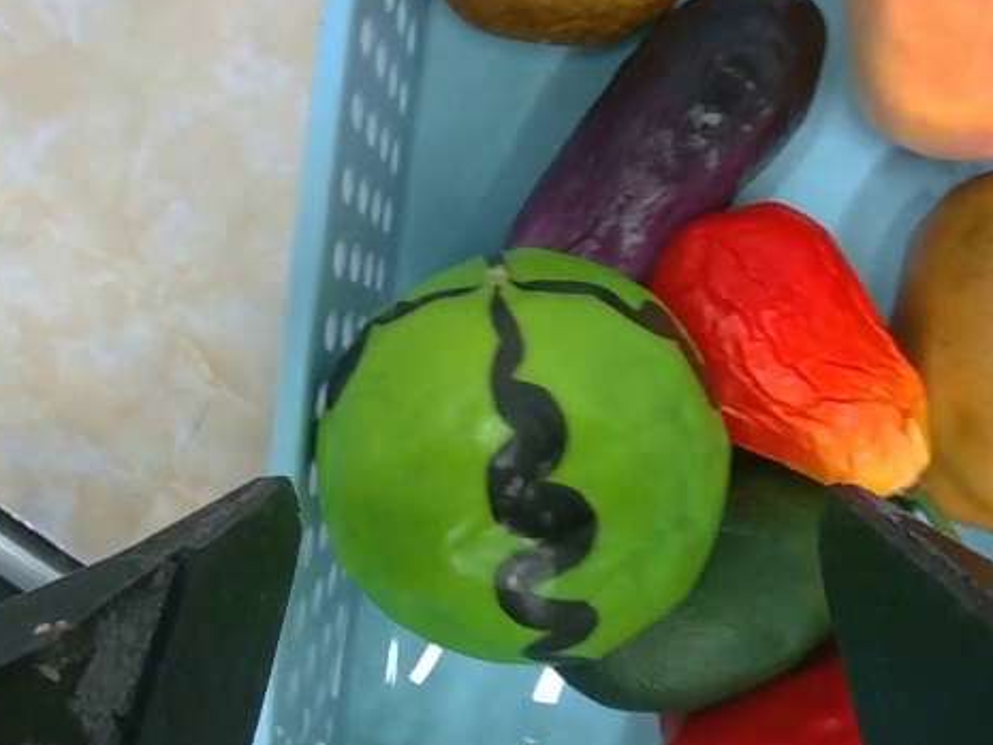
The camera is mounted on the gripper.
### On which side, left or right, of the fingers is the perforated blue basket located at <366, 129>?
left

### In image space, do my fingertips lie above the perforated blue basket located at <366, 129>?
no

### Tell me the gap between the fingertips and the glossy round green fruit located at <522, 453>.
approx. 0.9 cm

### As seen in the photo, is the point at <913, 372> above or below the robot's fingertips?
above

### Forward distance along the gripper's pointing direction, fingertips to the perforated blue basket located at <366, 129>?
approx. 8.5 cm

